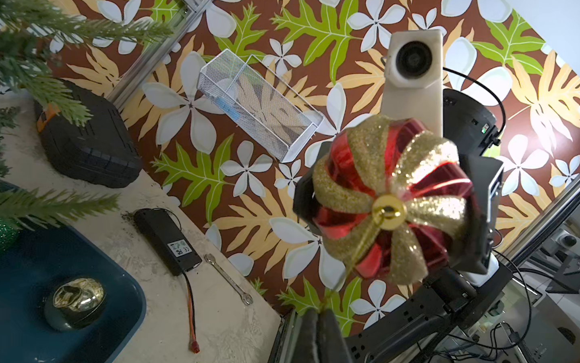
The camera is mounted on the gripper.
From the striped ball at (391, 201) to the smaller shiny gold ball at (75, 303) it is 38.9 centimetres.
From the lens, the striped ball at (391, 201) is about 9.5 centimetres away.
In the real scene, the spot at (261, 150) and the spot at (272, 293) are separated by 37.9 centimetres, point to point.
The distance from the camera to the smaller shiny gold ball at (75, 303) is 33.9 centimetres.
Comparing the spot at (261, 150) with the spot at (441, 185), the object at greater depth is the spot at (261, 150).
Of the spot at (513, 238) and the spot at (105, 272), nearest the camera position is the spot at (105, 272).
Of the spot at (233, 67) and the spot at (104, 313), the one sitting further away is the spot at (233, 67).
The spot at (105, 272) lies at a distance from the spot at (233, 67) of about 52.3 centimetres.
